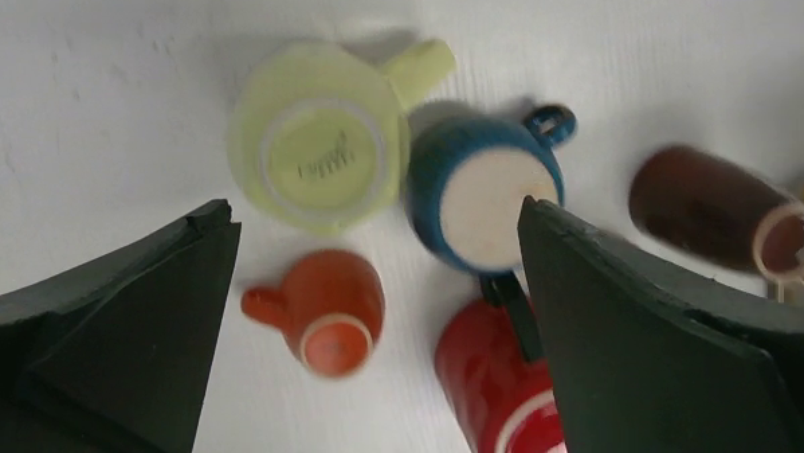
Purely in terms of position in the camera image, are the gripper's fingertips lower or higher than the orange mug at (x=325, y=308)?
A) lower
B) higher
B
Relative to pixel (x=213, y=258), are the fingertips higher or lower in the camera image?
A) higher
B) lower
A
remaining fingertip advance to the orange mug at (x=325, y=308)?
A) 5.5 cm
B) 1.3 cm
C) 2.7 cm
C
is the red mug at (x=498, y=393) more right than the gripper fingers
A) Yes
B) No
A
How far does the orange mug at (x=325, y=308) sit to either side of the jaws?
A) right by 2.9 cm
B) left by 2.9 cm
B
